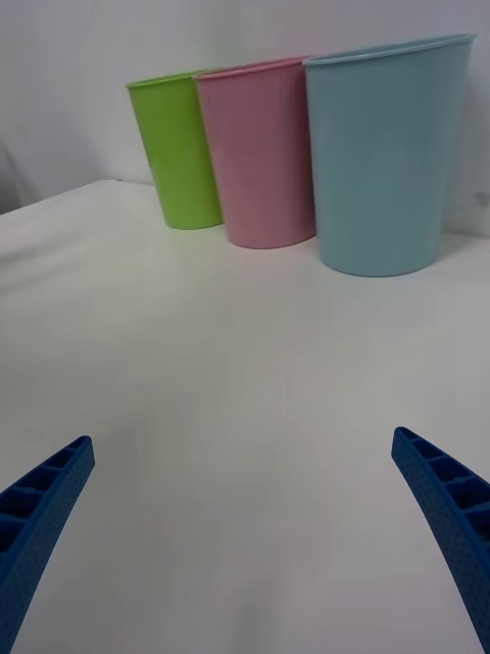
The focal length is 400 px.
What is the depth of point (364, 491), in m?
0.254
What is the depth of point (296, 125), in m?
0.482
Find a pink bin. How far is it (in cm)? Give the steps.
Position in the image: (257, 133)
Endpoints: (249, 65), (276, 246)
Span in the image = √((276 - 249)² + (246 - 65)²) = 183 px
Actual span ≈ 22.0 cm
Distance from the camera = focal length · actual span / span in the image = 400 · 22.0 / 183 = 48.1 cm
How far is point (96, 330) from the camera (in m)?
0.461
